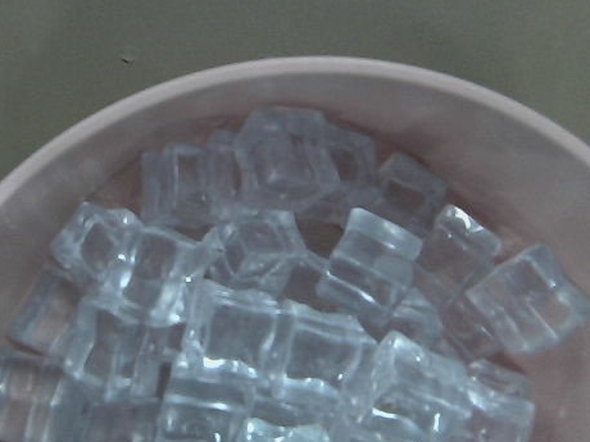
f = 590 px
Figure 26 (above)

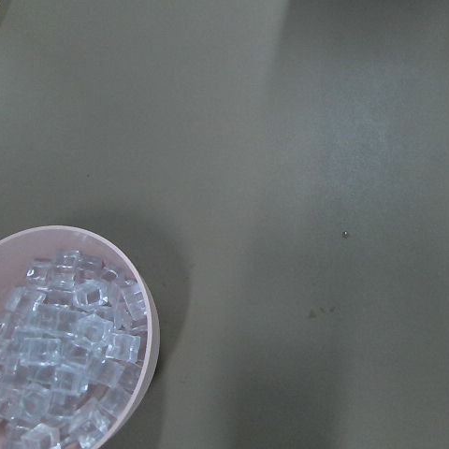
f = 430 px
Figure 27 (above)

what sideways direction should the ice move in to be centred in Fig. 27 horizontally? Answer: right
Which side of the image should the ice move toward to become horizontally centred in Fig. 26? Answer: left
